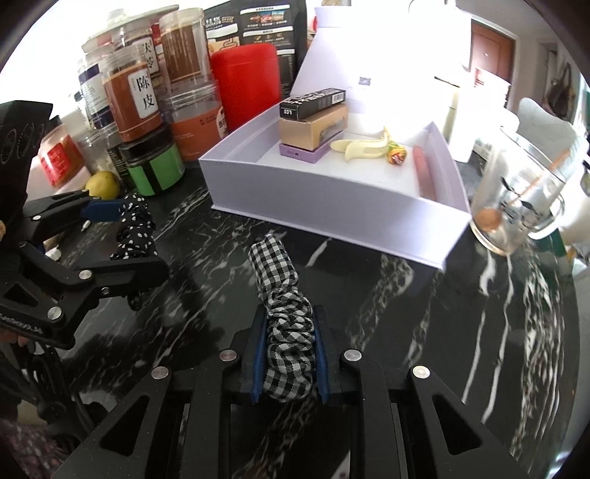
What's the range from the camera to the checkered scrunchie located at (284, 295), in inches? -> 4.2 inches
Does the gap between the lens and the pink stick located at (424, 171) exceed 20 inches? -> nope
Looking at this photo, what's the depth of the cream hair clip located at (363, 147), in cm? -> 24.4 centimeters
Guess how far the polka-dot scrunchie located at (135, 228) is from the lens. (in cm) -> 11.9 centimeters
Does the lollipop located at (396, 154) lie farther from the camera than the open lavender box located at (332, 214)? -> yep
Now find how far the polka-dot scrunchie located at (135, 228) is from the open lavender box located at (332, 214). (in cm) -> 13.9 centimeters
